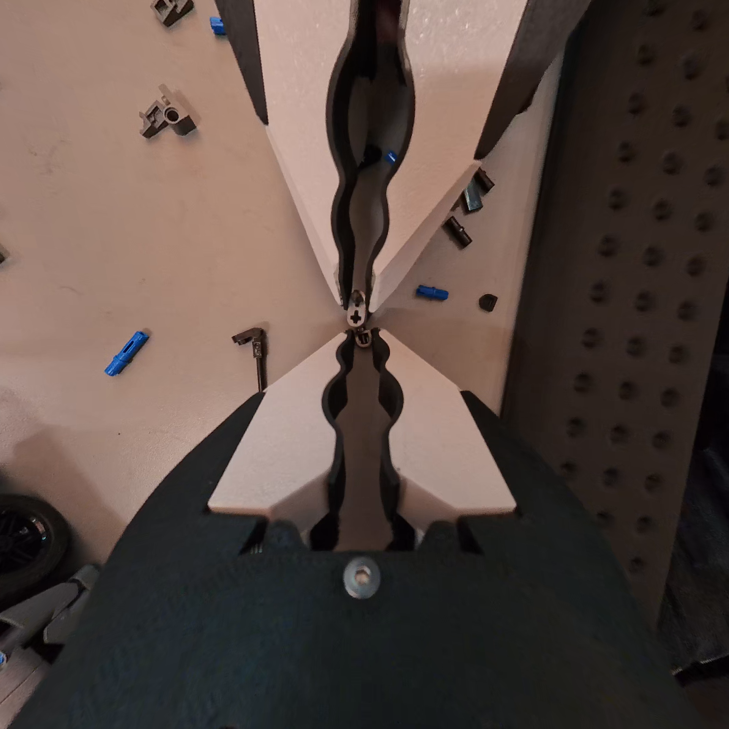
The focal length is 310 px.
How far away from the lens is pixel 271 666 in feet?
0.133

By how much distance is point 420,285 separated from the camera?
0.499 feet

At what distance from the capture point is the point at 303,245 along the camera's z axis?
15.0 cm

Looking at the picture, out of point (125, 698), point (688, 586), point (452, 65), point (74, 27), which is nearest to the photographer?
point (125, 698)

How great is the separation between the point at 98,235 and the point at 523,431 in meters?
0.222

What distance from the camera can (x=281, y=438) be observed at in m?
0.079

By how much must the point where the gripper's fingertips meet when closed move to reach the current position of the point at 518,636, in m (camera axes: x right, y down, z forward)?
(0.022, 0.054, -0.109)

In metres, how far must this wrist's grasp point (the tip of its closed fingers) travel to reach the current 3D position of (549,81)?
0.160

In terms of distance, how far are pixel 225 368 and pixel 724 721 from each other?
563 mm

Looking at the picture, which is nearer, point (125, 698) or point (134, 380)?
point (125, 698)

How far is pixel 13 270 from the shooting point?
5.45 inches

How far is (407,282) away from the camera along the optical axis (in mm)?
156

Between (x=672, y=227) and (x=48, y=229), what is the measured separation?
0.951 feet

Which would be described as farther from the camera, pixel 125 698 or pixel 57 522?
pixel 57 522

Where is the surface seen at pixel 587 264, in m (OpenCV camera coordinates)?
(0.105, -0.047, 0.143)

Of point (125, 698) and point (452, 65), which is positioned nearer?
point (125, 698)

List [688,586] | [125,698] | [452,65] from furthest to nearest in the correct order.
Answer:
[688,586] → [452,65] → [125,698]

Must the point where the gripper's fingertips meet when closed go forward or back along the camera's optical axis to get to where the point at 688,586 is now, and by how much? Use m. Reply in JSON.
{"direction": "forward", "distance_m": 0.121}

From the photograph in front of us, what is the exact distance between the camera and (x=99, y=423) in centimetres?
14.6

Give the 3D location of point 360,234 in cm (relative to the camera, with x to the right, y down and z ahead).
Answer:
(-0.2, -6.5, 15.3)

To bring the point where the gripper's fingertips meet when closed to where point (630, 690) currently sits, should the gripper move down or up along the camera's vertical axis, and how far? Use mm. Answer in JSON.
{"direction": "down", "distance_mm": 57}

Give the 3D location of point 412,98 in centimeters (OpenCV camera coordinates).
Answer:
(1.2, -6.9, 7.9)

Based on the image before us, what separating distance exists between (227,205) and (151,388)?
0.095m

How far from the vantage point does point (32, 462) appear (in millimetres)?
144

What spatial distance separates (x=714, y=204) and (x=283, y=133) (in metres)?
0.200

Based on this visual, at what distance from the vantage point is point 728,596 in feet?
0.882
